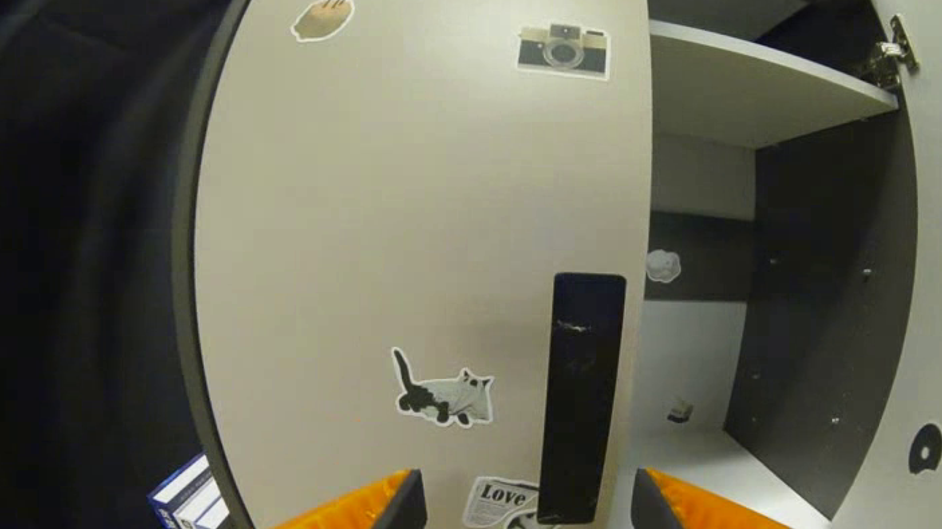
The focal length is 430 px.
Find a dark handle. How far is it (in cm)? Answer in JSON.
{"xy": [588, 304], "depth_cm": 17.0}
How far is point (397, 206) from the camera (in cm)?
19.8
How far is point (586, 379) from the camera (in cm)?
17.4
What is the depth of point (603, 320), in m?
0.170
